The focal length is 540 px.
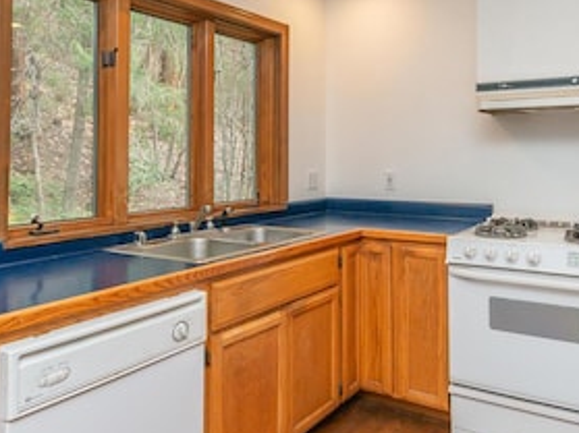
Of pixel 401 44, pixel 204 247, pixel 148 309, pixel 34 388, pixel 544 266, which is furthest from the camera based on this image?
pixel 401 44

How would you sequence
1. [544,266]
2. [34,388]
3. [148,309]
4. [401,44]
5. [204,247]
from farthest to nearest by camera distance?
1. [401,44]
2. [204,247]
3. [544,266]
4. [148,309]
5. [34,388]

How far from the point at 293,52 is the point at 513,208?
1.55m

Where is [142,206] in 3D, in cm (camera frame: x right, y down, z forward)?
(-63, -7, 252)

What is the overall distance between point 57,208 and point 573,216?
2.33 metres

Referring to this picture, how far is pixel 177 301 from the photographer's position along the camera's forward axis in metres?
1.77

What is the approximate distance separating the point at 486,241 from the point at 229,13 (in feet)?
5.49

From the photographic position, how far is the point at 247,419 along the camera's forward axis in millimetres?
2124

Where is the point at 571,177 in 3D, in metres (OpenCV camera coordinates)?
(1.44, -0.20, 2.57)

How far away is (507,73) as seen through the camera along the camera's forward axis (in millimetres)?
2419

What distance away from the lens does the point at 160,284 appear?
1730mm

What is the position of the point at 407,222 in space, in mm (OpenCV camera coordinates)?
(669, 21, 2953)

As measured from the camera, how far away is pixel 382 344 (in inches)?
105

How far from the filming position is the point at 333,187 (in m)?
3.51

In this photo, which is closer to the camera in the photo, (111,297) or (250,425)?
(111,297)

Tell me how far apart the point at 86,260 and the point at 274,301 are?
0.69 metres

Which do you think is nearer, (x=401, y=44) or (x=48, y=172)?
(x=48, y=172)

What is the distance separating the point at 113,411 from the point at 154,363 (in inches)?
6.2

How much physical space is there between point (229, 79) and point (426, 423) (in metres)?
2.00

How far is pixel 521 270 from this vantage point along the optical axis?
2114mm

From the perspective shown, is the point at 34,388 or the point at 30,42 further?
the point at 30,42

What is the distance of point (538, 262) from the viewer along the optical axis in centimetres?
207

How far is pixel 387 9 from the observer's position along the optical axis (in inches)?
123
